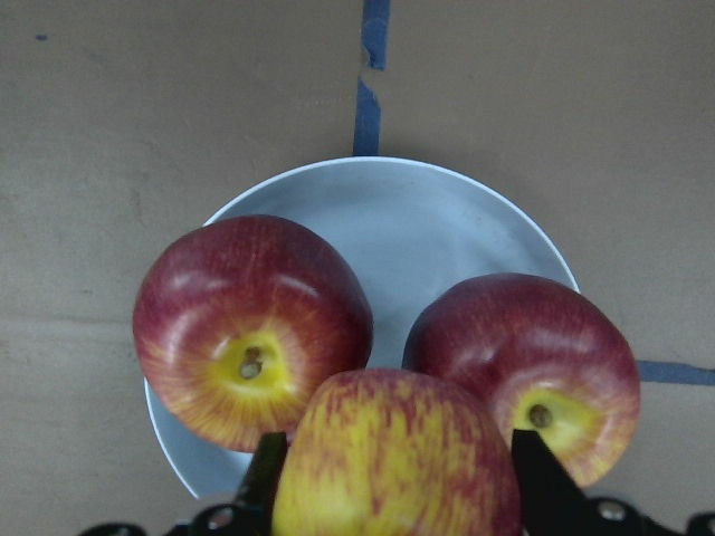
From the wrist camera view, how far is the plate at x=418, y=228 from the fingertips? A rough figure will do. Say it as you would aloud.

nine centimetres

